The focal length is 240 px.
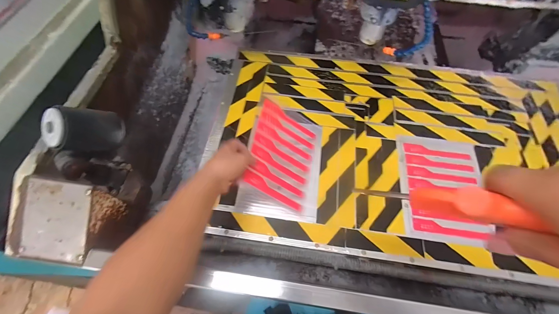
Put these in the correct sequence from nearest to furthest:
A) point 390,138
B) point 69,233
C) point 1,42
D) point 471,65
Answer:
point 69,233, point 390,138, point 1,42, point 471,65

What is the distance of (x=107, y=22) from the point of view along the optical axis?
51.3 cm

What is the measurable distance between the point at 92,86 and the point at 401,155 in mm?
715

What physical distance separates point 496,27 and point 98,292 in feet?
4.925

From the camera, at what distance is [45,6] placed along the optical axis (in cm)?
96.0

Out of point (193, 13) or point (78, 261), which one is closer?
point (78, 261)

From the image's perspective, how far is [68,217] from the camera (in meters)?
0.386

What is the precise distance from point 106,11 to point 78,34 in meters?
0.799

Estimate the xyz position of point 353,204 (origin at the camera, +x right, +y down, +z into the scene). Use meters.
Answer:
(0.169, 0.110, 0.549)

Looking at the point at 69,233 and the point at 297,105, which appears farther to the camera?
the point at 297,105

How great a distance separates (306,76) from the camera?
739mm

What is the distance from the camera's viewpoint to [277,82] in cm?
72.9

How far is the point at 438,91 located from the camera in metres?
0.712

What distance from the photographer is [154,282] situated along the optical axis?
0.274m

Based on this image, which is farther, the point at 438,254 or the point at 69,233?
the point at 438,254

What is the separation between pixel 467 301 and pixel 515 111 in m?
0.546

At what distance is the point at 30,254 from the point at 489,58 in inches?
62.38

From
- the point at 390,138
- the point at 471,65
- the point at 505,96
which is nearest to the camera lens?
the point at 390,138

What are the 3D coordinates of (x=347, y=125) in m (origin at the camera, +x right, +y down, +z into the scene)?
(0.186, -0.087, 0.658)

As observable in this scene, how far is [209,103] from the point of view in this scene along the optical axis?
3.148ft

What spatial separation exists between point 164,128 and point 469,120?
921 mm

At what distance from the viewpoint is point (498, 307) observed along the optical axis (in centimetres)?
61.8

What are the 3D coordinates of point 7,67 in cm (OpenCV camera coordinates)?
(-97.6, -32.3, 86.0)
